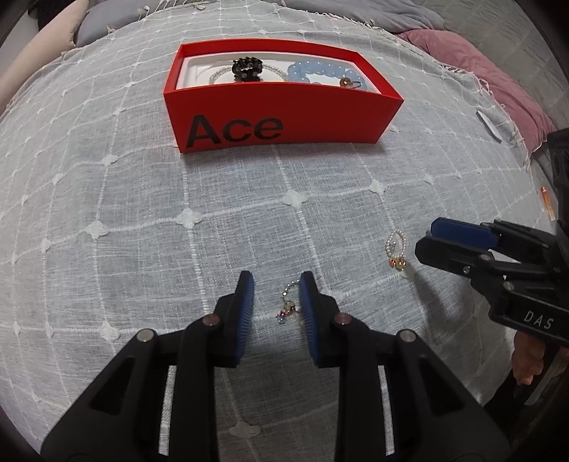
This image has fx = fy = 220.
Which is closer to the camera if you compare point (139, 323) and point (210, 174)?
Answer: Point (139, 323)
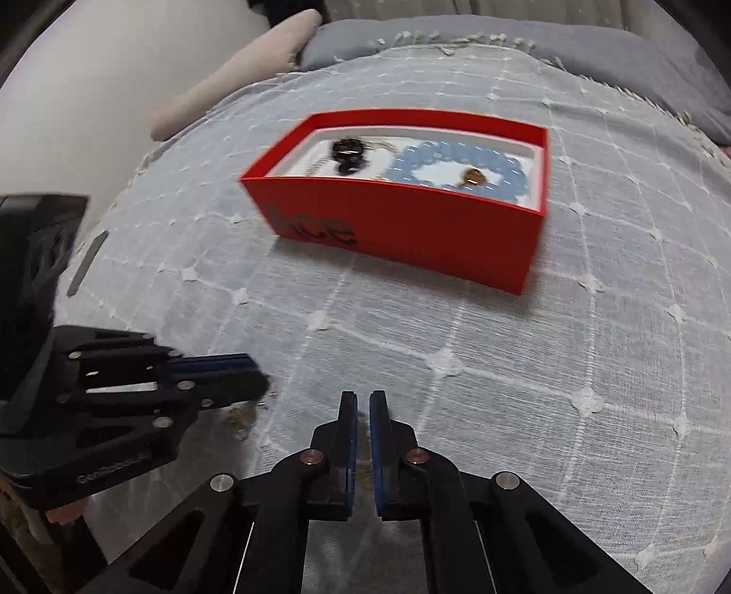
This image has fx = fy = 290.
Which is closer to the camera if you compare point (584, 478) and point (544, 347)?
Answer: Point (584, 478)
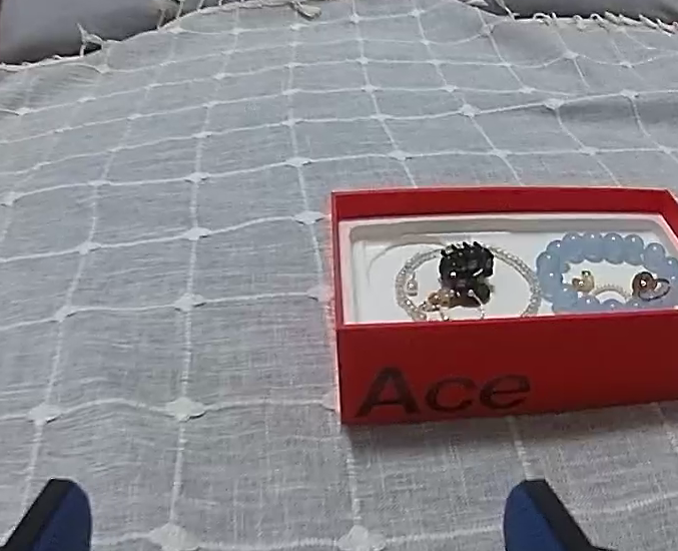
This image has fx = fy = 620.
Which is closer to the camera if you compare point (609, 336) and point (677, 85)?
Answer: Point (609, 336)
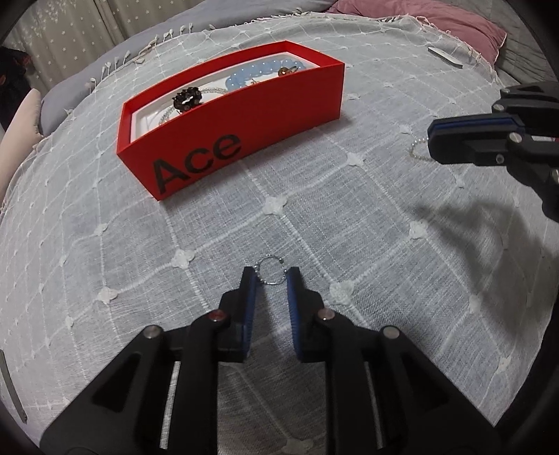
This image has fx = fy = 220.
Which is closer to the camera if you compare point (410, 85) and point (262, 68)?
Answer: Point (262, 68)
